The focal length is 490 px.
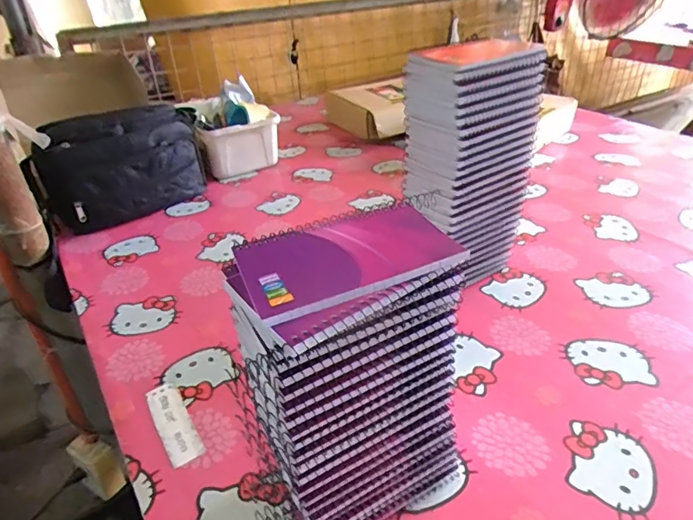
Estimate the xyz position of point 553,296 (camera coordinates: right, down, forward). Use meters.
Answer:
(0.265, 0.047, 0.632)

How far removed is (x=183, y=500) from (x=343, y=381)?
8.84 inches

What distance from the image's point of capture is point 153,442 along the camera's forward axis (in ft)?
1.567

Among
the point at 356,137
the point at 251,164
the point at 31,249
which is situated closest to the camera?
the point at 31,249

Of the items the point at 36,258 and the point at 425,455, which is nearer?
the point at 425,455

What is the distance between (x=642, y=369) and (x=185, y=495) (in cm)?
47.1

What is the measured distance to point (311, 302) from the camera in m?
0.276

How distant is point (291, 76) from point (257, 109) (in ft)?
1.800

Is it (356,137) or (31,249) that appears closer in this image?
(31,249)

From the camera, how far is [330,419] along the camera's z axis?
1.040 feet

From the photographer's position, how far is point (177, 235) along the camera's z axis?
2.630 ft

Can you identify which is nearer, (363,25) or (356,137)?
(356,137)

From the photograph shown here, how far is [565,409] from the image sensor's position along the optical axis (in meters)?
0.483

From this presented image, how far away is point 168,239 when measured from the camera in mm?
786

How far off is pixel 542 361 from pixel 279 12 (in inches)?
49.26

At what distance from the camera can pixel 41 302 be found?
734 mm

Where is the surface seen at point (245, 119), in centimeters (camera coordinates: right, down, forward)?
(-20.2, -28.2, 99.2)

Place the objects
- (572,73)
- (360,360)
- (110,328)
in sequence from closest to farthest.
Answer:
(360,360), (110,328), (572,73)

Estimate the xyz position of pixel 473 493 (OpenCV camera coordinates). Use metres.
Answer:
(0.107, 0.198, 0.418)

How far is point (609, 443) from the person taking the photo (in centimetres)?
45.1

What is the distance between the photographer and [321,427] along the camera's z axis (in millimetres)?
316

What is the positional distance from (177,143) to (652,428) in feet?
2.604

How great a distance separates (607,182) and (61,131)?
92.2 cm
